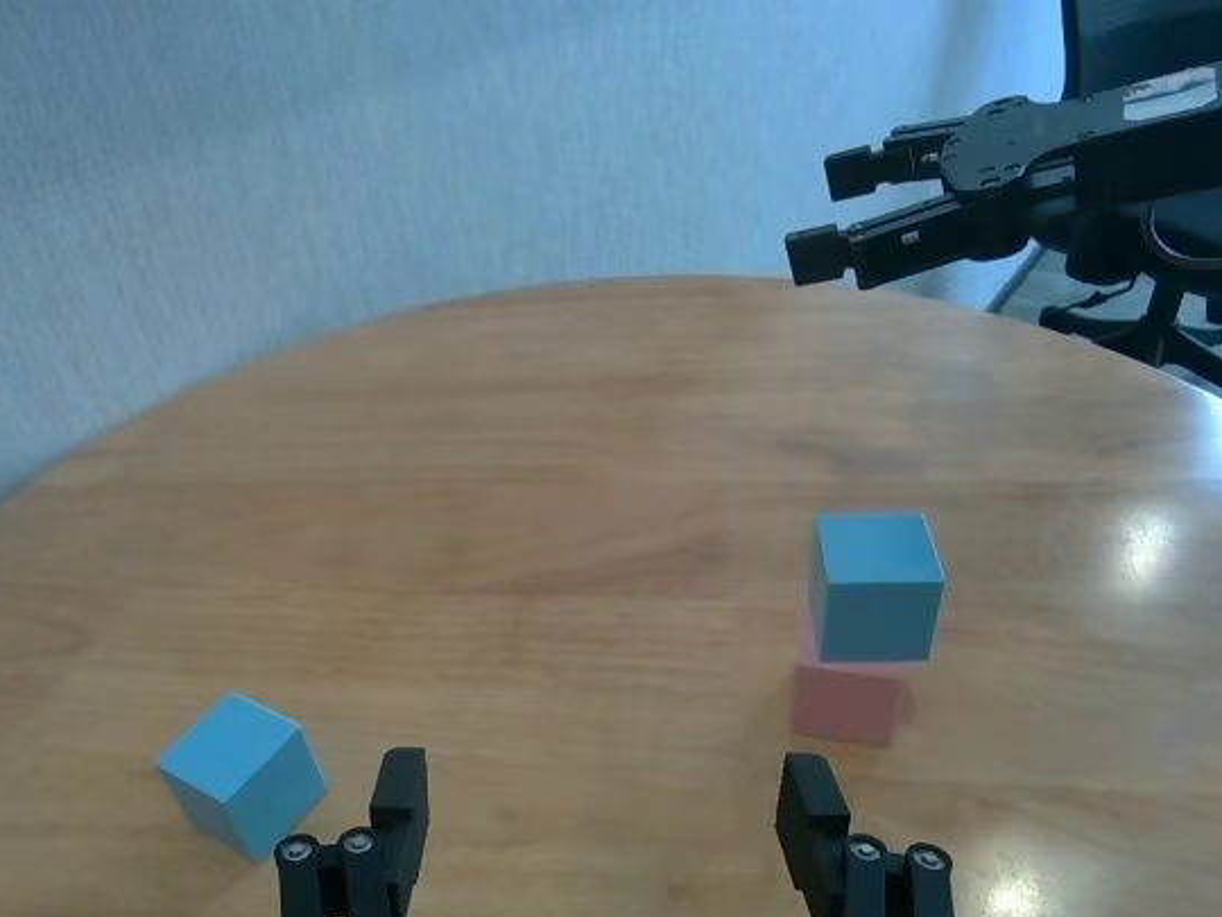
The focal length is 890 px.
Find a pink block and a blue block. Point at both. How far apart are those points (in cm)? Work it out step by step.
Pink block: at (838, 703), depth: about 25.5 cm
Blue block: at (245, 775), depth: about 24.0 cm
Gap across the image: about 16.7 cm
Depth gap = 25.5 - 24.0 = 1.5 cm
Straight-line distance = sqrt(gap across the image^2 + depth gap^2) = sqrt(16.7^2 + 1.5^2) = 16.8 cm
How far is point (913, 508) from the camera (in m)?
0.348
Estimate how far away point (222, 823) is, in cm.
24.5
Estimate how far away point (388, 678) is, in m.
0.307
